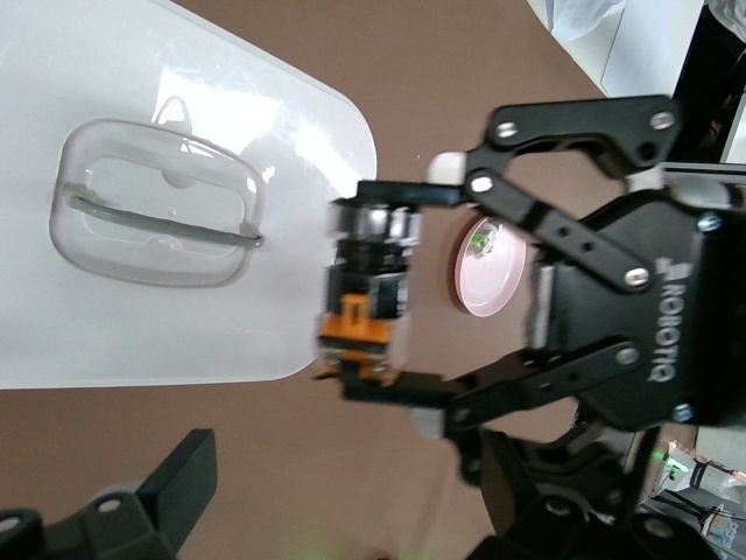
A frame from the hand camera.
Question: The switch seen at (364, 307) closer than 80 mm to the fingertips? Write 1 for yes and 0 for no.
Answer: 1

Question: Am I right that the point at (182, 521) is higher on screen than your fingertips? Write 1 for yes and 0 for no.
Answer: 0

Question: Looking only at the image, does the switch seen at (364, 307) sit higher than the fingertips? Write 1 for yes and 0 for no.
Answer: 1

